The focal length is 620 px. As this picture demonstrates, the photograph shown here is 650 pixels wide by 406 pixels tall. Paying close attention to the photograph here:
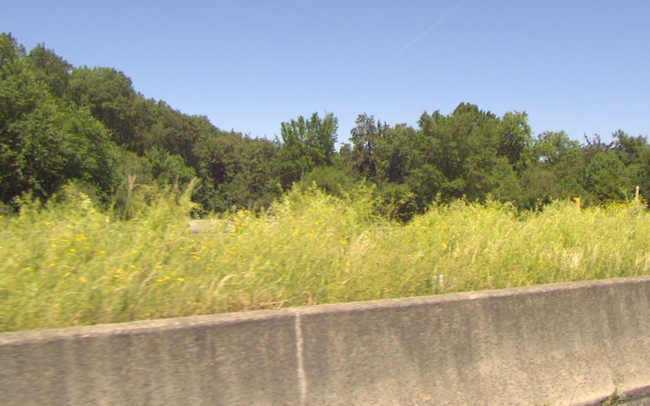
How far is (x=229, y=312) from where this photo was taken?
3.15 meters

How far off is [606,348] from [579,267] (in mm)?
761

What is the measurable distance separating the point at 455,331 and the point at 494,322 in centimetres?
38

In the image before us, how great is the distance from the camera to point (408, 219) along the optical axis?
675 centimetres

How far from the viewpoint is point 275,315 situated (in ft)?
10.9

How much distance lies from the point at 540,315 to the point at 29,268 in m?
3.36

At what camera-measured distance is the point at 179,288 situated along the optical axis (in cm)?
349

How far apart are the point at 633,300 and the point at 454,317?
2.03 meters

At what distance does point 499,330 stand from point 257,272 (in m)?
1.64

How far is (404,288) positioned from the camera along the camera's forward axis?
4264 millimetres

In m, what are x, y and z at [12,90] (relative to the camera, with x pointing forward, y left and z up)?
(45.32, 23.31, 8.07)

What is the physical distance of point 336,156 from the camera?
216ft

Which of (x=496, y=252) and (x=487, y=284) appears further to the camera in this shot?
(x=496, y=252)

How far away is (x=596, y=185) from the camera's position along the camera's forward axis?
3202 inches

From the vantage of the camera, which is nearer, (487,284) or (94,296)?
(94,296)

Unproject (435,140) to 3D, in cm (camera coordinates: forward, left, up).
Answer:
(5631, -987, 544)

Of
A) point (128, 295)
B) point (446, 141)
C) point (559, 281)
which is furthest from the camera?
point (446, 141)

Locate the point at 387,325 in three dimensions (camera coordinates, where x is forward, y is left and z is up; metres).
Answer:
(3.70, -0.37, -0.69)

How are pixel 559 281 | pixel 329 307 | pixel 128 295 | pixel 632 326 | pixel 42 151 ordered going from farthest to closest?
pixel 42 151
pixel 632 326
pixel 559 281
pixel 329 307
pixel 128 295

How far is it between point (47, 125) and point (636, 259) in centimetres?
4681

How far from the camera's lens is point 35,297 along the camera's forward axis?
3370 millimetres

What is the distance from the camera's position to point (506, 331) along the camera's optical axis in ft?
14.0
